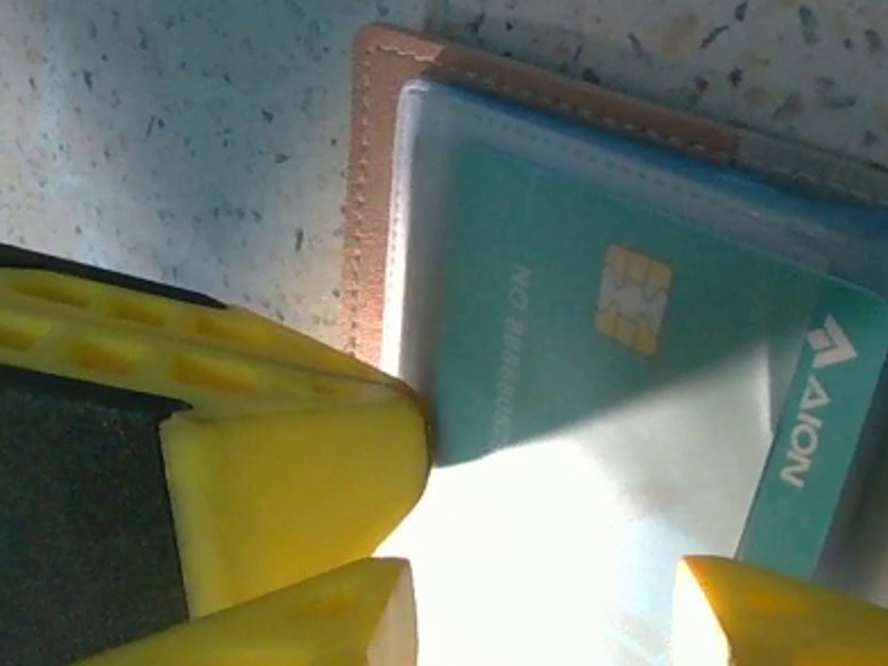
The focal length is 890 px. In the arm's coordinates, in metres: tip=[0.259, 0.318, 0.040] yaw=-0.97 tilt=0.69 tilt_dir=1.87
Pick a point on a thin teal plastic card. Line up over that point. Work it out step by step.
Thin teal plastic card: at (574, 320)
Where the gripper would land: (627, 534)
Offset right in the picture ≈ -0.007 m
Offset up in the picture ≈ 0.025 m
Picture right, in the arm's axes = (cos(yaw), sin(yaw)) = (cos(-0.97), sin(-0.97)) = (0.565, -0.825)
Picture up, in the arm's axes = (-sin(yaw), cos(yaw)) = (0.825, 0.565)
Move = offset right · picture right + offset up · picture up = -0.007 · (0.565, -0.825) + 0.025 · (0.825, 0.565) = (0.017, 0.020) m
Target = tip + move = (0.259, 0.318) + (0.017, 0.020) = (0.276, 0.338) m
Length of the move = √(0.017² + 0.020²) = 0.026 m
Already lined up (within 0.02 m)? 0.026 ≥ 0.02, so no
